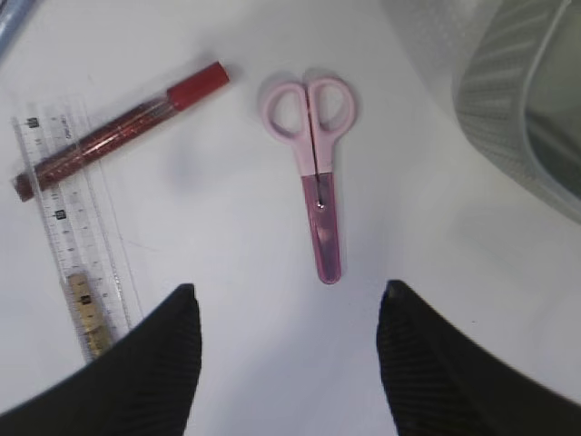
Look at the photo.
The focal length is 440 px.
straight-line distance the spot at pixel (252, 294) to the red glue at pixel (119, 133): 0.12 meters
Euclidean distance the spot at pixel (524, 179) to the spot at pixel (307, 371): 0.17 meters
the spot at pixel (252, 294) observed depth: 0.27 meters
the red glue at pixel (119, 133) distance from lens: 0.24 meters
